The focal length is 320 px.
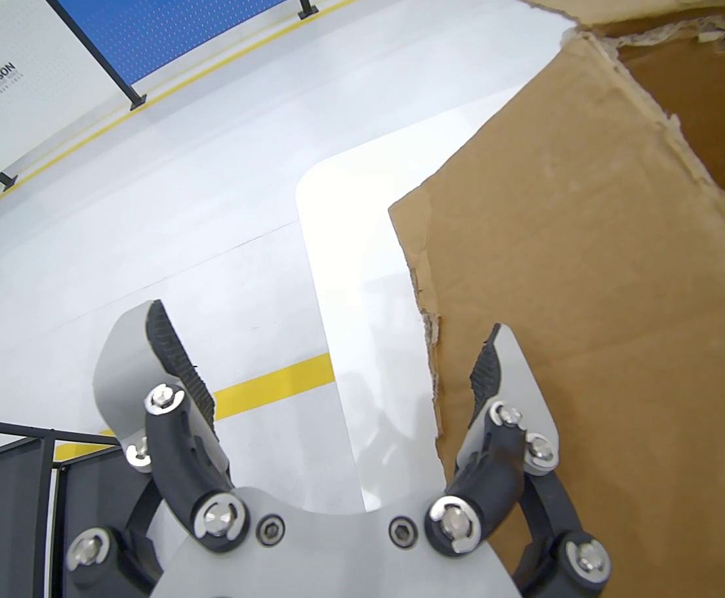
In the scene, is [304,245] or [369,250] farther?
[304,245]

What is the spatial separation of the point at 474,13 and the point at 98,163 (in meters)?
2.45

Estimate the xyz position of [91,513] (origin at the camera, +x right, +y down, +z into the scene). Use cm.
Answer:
(-79.0, 62.8, 77.7)

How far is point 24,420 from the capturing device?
110.6 centimetres

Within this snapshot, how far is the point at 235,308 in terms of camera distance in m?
1.17

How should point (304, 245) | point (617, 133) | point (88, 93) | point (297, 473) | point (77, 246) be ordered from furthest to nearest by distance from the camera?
1. point (88, 93)
2. point (77, 246)
3. point (304, 245)
4. point (297, 473)
5. point (617, 133)

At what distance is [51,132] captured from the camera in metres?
2.17

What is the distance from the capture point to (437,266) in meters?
0.17

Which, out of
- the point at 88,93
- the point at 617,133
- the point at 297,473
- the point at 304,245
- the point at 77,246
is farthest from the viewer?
the point at 88,93

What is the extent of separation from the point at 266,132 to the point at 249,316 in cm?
104.4

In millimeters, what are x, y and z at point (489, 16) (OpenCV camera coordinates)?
(655, -1455, 1641)

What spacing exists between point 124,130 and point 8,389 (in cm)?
182.1

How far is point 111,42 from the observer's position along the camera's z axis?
192.1cm

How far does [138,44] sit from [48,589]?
9.744ft

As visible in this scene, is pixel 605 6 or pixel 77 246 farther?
pixel 77 246

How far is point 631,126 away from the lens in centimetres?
11.5

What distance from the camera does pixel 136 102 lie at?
7.141ft

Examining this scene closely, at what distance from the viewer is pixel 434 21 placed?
5.674 feet

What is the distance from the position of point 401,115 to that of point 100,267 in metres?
1.62

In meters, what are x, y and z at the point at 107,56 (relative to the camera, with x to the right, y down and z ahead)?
(-1.762, -1.708, 1.968)

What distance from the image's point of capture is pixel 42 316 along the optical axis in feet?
4.48

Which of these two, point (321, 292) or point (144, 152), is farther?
point (144, 152)

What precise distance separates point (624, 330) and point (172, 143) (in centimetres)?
228.4
